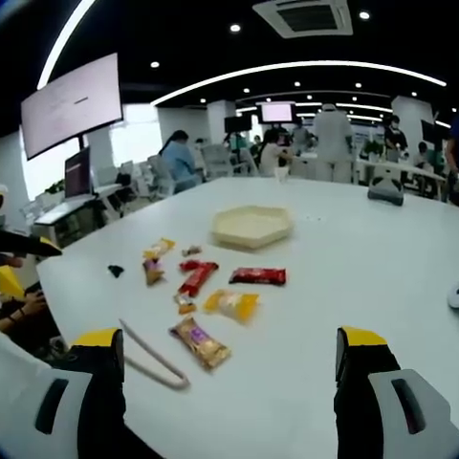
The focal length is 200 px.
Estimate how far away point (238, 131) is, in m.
3.67
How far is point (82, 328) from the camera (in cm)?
24.2
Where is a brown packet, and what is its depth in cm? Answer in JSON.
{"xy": [210, 353], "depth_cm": 20.3}
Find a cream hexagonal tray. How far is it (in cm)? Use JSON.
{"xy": [251, 227], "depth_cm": 52.3}
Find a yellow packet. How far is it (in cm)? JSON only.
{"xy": [238, 306], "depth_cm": 26.4}
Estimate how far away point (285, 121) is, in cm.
261.4
